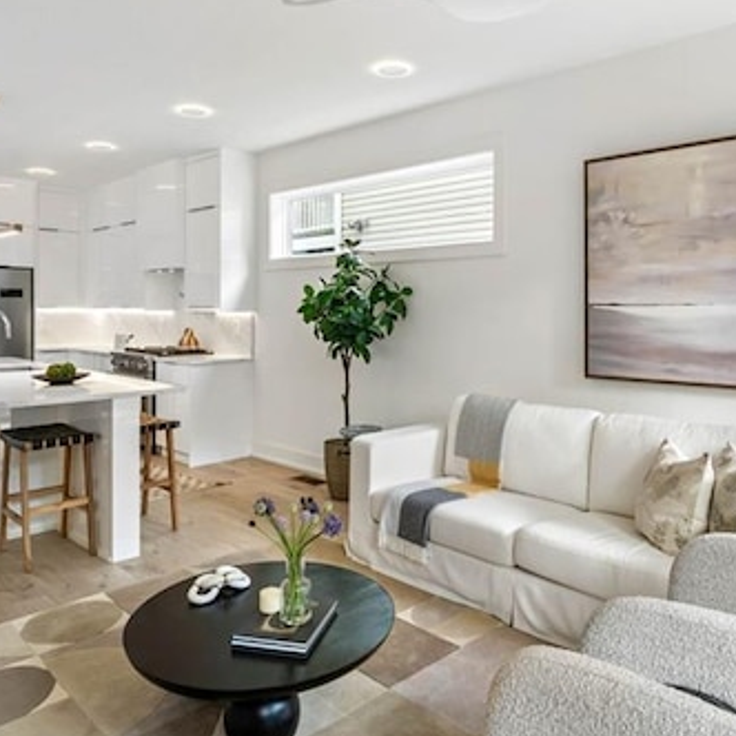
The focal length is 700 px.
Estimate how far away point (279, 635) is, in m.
2.135
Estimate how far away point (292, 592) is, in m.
2.223
